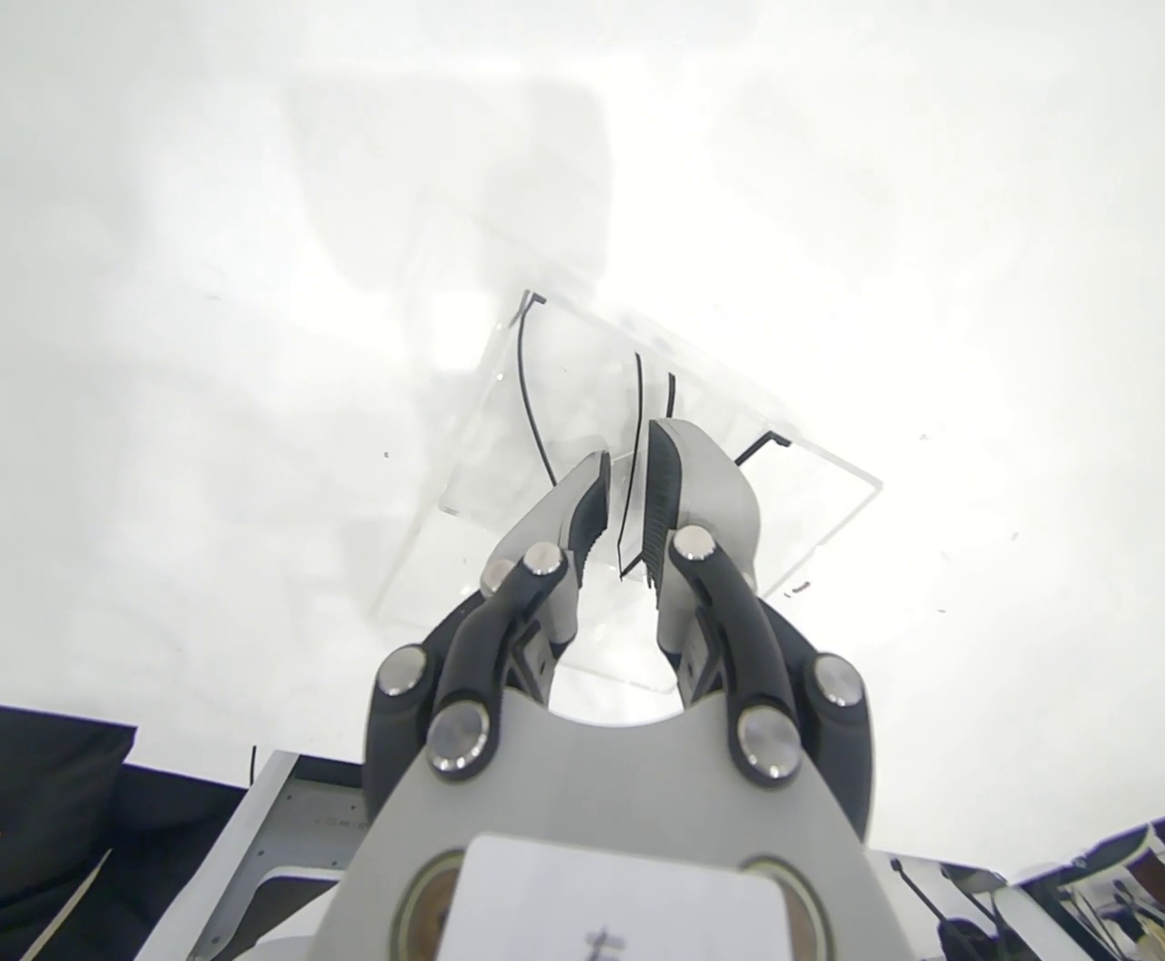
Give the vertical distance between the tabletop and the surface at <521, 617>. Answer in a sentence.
It's 66 mm up.

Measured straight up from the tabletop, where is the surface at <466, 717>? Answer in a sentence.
Its height is 84 mm.

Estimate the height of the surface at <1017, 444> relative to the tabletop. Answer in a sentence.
It's 0 mm up.

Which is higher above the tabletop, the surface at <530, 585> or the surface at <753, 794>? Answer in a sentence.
The surface at <753, 794> is higher.

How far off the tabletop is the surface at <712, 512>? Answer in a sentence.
Its height is 44 mm.

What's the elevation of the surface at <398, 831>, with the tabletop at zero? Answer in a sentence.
Its height is 94 mm.

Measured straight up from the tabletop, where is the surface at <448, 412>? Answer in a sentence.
It's 0 mm up.

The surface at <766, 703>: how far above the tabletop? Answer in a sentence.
It's 84 mm up.

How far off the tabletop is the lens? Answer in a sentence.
It's 117 mm up.

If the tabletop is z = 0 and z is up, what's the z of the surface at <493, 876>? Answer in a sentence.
It's 100 mm up.

